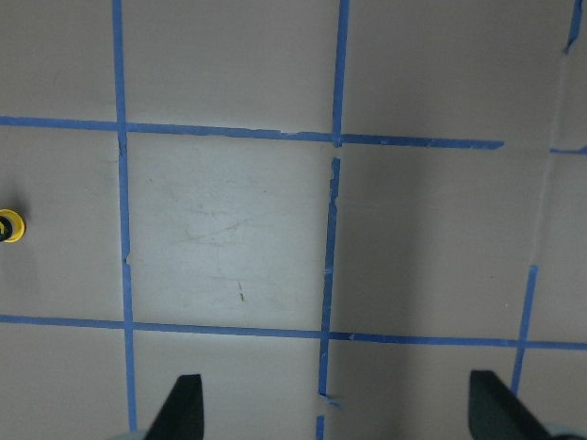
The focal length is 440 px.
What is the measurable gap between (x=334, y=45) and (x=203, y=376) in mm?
407

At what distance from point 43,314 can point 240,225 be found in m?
0.261

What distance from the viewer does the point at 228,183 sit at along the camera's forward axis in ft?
1.540

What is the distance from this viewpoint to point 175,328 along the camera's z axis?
0.518 metres

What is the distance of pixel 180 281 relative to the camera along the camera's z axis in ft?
1.647

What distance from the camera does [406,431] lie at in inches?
21.73

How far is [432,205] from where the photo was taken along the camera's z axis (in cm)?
47.1

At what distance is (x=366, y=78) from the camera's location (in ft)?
1.434

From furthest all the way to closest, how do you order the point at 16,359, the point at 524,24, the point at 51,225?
the point at 16,359
the point at 51,225
the point at 524,24

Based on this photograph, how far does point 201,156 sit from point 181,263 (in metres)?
0.124

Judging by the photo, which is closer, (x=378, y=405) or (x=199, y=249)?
(x=199, y=249)

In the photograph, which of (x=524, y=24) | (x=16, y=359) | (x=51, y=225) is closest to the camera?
(x=524, y=24)

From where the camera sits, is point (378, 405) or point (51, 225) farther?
point (378, 405)

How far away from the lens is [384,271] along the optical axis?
493 millimetres

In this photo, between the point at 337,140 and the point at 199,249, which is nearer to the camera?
the point at 337,140

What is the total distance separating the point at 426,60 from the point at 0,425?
675mm

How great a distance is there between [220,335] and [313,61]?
325 millimetres

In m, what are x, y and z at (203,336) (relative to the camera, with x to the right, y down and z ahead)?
(-0.107, 0.139, 0.521)

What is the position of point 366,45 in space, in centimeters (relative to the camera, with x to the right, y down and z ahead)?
(7.2, -17.1, 42.9)

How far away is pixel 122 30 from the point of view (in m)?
0.430

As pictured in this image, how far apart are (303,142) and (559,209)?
11.24 inches

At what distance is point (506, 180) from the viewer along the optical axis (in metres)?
0.462

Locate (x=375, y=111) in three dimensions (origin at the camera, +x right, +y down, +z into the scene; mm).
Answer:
(84, -110, 446)
